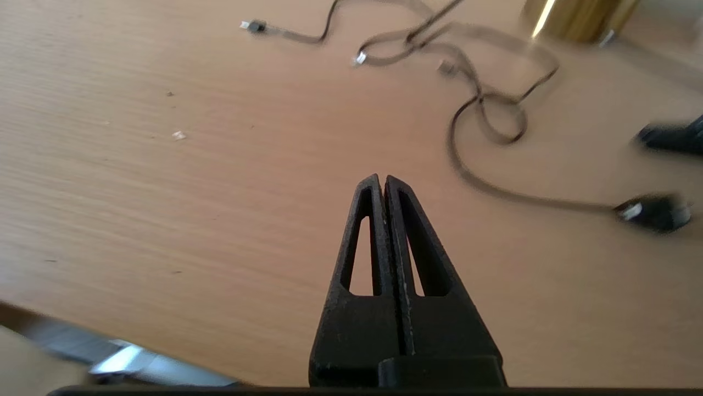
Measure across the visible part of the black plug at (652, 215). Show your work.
Physical size ≈ 2.8 cm
Endpoints: (652, 194), (653, 230)
Size in pixels = √((653 − 652)² + (230 − 194)²) = 36 px
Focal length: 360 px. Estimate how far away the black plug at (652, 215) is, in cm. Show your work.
Depth = focal length × physical size ÷ size in pixels = 360 × 2.8 ÷ 36 = 28.0 cm
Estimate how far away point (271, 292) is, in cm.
25.8
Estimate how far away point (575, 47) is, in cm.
41.6
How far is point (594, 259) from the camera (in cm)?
27.0
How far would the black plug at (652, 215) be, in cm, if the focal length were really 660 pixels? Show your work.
Depth = focal length × physical size ÷ size in pixels = 660 × 2.8 ÷ 36 = 51.3 cm
